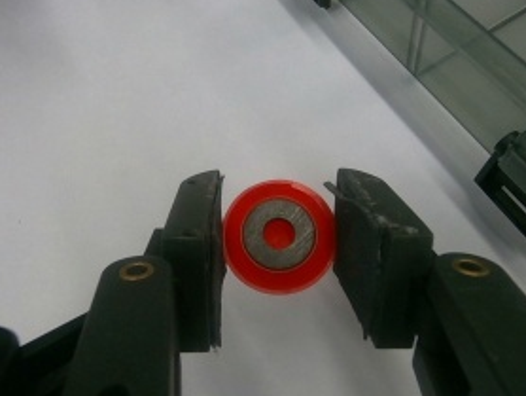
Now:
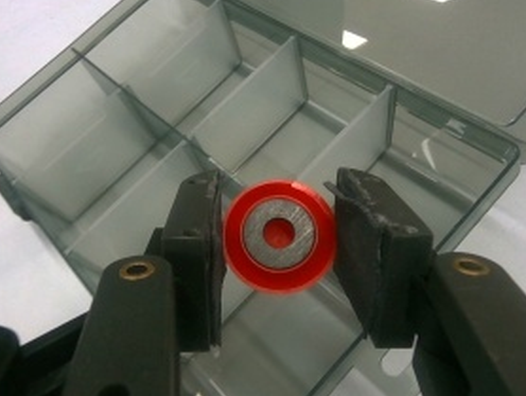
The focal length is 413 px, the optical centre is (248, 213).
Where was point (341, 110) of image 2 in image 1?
out of view
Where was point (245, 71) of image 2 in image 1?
out of view
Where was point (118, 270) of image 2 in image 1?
on the gripper
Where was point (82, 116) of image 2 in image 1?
out of view
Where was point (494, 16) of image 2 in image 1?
out of view
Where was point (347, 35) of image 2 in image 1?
out of view
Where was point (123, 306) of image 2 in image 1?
on the gripper
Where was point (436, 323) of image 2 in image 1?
on the gripper
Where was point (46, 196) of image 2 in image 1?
out of view
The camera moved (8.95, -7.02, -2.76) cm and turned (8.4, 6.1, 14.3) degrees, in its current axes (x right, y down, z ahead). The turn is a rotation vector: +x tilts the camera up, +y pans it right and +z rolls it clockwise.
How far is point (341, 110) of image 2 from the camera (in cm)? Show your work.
Same point in image 1: out of view, so can't triangulate
Estimated depth ≈ 19.9 cm
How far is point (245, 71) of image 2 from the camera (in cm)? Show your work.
Same point in image 1: out of view, so can't triangulate
Estimated depth ≈ 22.5 cm
